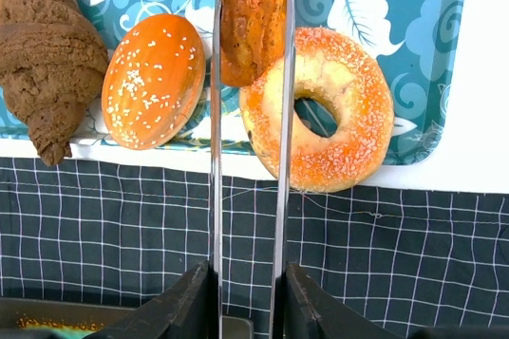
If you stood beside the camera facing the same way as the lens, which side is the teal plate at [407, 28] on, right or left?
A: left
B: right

B

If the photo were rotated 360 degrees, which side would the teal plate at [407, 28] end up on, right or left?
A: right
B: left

A

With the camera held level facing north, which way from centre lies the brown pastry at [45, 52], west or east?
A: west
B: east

A

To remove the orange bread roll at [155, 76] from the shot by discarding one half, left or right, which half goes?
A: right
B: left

B

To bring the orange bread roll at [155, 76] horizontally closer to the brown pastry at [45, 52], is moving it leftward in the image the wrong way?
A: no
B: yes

A

